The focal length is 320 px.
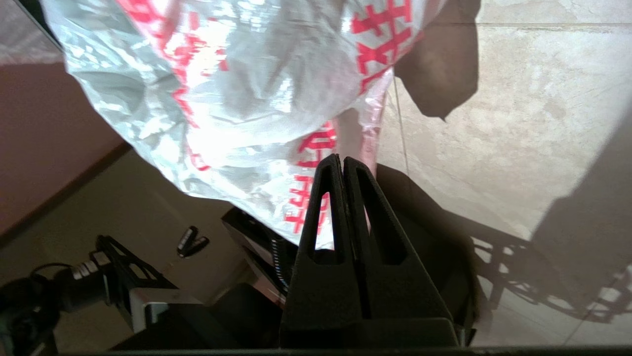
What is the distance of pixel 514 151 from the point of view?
385 millimetres

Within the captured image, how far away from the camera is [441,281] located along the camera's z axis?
55.9 cm

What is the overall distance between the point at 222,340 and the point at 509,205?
474mm

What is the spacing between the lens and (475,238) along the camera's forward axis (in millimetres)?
570

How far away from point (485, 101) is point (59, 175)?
0.858 meters

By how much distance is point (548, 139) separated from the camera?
13.59 inches

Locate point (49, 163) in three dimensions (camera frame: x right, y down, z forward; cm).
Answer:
(-59.0, -3.2, 69.6)

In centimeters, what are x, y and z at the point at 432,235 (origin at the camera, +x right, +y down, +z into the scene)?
(21.8, 10.7, 60.3)

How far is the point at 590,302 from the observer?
0.501 m

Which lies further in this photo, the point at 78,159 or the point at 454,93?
the point at 78,159

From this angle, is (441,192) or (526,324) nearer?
(441,192)

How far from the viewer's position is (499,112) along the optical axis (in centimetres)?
35.9

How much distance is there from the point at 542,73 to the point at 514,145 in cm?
10.2

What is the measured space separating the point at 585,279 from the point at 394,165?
329 mm

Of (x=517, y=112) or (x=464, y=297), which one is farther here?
(x=464, y=297)

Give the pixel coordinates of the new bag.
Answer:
[237,89]

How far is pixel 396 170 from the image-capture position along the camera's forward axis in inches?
22.41

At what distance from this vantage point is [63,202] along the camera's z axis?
0.746 m
